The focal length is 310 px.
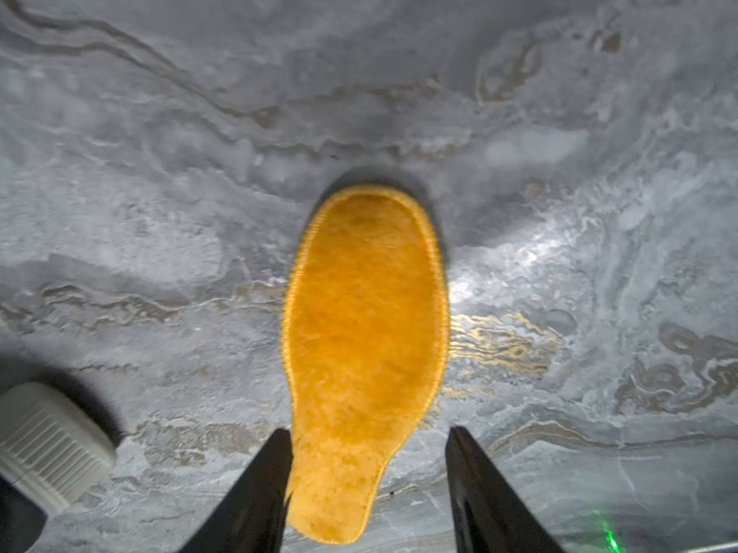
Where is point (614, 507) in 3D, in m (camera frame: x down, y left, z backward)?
(0.120, -0.137, -0.174)

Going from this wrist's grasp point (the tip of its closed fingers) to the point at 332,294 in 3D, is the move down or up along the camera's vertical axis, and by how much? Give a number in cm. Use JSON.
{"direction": "up", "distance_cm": 4.2}

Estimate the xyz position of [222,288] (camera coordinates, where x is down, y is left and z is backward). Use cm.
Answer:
(0.5, 7.2, -15.3)

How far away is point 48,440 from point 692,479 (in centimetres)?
35.5

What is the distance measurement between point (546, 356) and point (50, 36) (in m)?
0.239

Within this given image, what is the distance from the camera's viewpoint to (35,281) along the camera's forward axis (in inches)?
6.69

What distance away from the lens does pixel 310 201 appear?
0.129m

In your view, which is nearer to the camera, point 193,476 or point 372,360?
point 372,360

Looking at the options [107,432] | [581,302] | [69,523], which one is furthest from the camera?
[69,523]

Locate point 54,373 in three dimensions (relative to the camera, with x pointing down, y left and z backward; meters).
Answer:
(0.058, 0.200, -0.199)

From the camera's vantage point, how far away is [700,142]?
0.102 metres

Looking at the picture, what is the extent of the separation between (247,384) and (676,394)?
0.212 m

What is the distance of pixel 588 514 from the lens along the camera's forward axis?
0.179 meters

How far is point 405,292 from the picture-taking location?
0.131m

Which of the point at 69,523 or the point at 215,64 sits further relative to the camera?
the point at 69,523

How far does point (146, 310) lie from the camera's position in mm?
167

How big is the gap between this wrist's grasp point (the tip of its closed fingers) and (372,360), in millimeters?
51

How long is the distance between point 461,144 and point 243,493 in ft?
0.385

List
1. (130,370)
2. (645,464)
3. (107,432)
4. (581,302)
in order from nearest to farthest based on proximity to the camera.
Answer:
(581,302) < (645,464) < (130,370) < (107,432)

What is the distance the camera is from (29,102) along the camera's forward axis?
0.130 meters

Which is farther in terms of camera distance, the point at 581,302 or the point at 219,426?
the point at 219,426

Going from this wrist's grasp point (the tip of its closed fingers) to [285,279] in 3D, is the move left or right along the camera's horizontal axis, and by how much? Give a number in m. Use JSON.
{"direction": "left", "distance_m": 0.041}

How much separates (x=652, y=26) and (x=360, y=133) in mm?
95

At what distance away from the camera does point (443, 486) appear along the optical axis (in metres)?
0.188

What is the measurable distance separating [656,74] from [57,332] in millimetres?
301

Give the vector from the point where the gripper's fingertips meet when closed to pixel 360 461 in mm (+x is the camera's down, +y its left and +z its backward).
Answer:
(48, 7, -80)

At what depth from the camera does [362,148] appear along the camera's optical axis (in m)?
0.118
